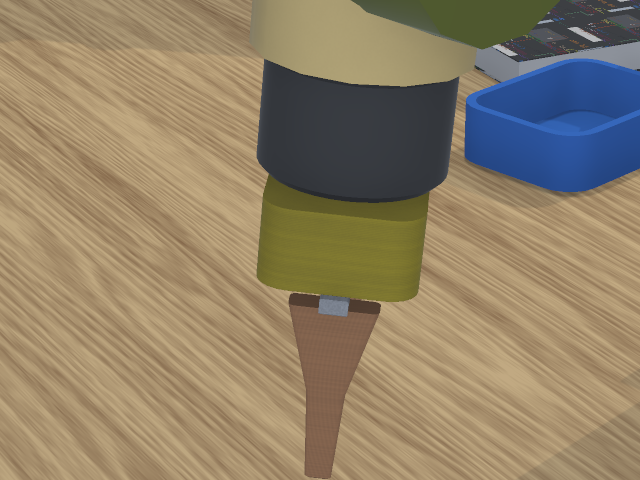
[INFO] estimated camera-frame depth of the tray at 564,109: 1.44 metres
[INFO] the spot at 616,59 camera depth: 1.52 metres
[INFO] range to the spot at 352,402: 1.07 metres
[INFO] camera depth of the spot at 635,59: 1.52 metres
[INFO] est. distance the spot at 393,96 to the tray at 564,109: 0.71 metres
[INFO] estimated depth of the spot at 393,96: 0.74 metres
